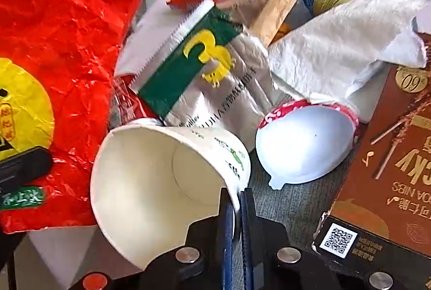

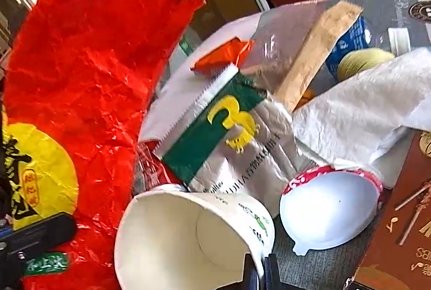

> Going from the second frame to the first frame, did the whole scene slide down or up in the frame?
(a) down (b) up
b
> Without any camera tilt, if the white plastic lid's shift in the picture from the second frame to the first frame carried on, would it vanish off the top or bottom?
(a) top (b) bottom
a
